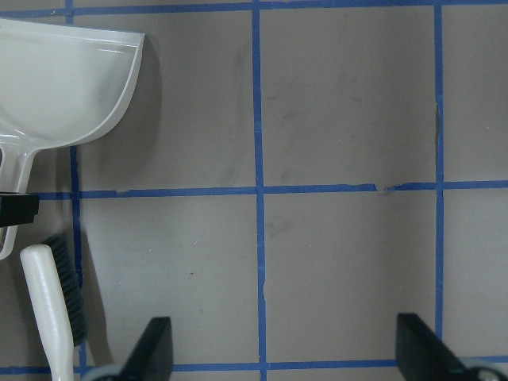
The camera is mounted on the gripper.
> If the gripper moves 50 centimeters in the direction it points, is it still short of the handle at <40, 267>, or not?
no
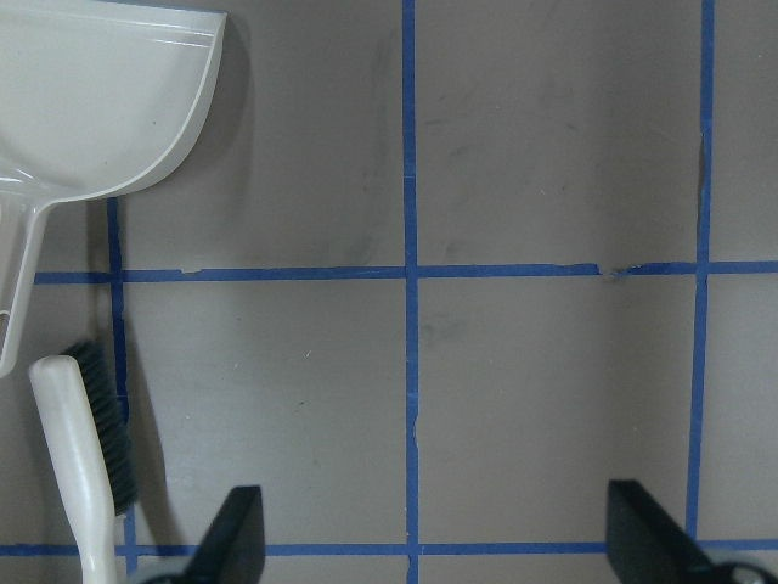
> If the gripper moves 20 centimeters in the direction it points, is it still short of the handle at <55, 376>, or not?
yes
